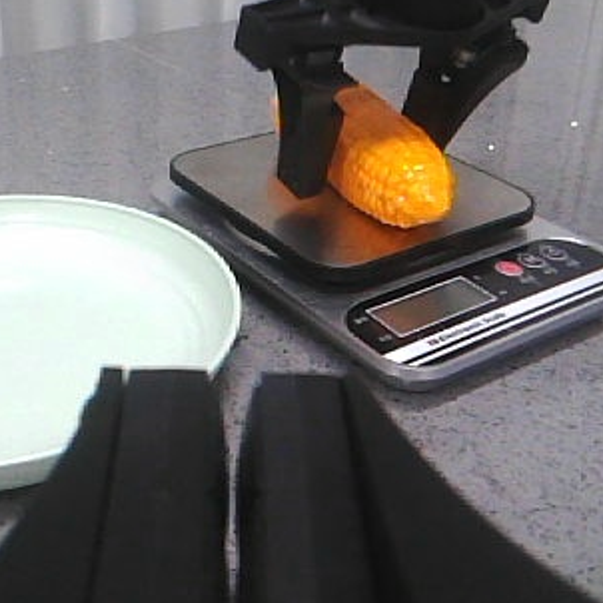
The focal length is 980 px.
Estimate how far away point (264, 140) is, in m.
0.518
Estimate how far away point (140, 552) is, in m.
0.081
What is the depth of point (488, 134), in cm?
63.0
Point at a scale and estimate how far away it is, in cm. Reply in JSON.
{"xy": [424, 304], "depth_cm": 39.7}
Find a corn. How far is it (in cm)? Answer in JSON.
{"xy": [388, 170], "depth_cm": 41.7}
